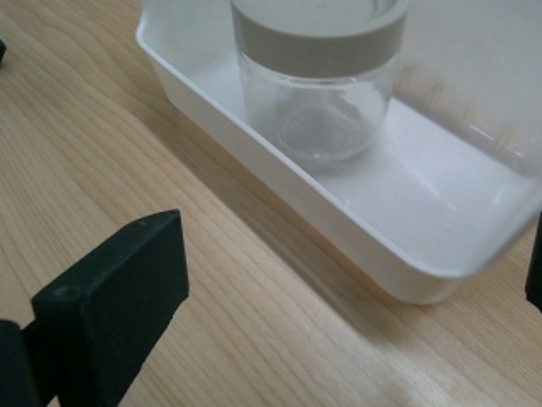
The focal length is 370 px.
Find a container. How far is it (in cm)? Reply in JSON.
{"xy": [529, 73], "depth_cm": 20.0}
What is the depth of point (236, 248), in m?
0.19
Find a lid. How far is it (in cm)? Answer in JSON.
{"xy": [312, 38], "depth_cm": 13.9}
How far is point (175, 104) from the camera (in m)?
0.23
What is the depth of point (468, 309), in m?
0.17
